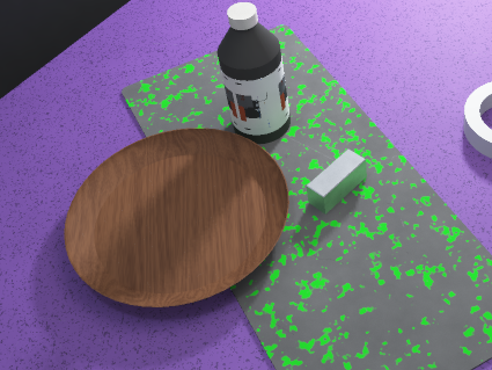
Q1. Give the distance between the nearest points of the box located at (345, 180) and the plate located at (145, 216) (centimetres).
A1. 1.9

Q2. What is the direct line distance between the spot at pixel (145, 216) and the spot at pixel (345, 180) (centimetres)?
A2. 21.5

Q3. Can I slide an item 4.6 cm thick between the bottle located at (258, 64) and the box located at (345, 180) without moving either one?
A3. Yep.

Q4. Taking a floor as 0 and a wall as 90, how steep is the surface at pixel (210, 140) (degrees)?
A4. 33

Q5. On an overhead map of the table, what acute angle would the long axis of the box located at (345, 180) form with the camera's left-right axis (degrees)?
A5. 44

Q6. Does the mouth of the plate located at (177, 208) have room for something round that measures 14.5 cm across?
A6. Yep.

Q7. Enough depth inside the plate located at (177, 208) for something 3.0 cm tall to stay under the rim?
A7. Nope.

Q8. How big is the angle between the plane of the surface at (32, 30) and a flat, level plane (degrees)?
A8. 90

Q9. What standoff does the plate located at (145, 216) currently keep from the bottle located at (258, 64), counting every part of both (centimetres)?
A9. 1.0

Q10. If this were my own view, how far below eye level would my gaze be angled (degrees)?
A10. 49

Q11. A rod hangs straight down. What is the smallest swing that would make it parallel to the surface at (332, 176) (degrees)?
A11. 90

